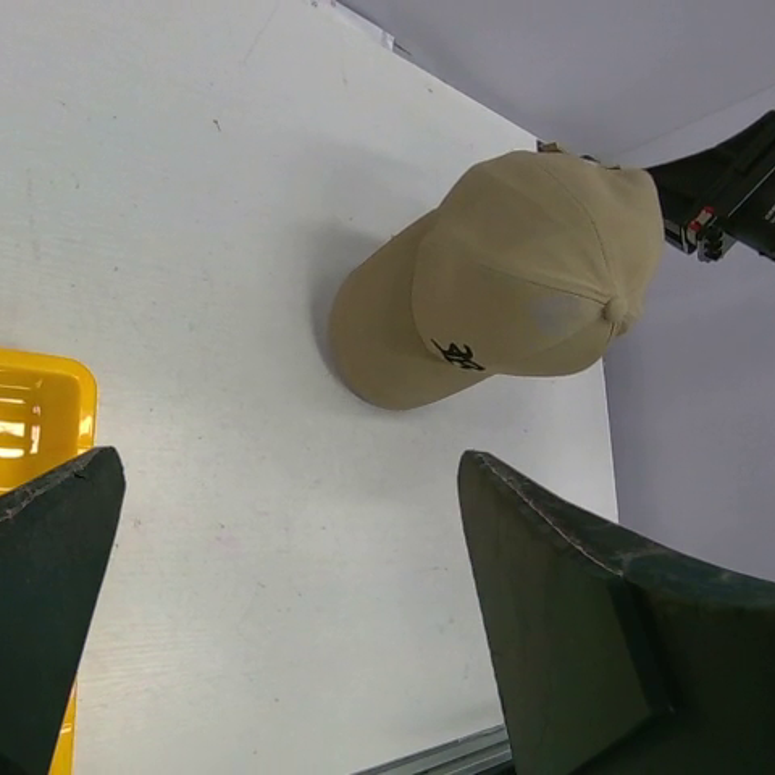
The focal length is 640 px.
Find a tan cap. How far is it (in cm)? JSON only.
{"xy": [519, 278], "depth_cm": 41.5}
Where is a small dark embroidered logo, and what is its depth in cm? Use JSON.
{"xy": [460, 356], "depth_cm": 47.4}
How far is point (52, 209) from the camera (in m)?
0.434
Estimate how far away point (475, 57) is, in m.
0.740
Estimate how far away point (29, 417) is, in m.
0.401
